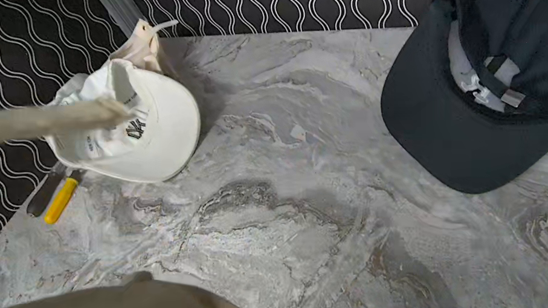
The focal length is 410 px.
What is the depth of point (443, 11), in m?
0.417
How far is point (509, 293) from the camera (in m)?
0.371
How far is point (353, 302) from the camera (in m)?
0.411
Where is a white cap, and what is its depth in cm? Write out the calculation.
Pixel: (144, 150)
Endpoints: (112, 176), (138, 68)
Size in pixels = √((138 − 112)² + (176 − 68)²) = 111 px
Real size ≈ 17.6 cm
Depth = focal length × real size ÷ size in pixels = 410 × 17.6 ÷ 111 = 65.0 cm
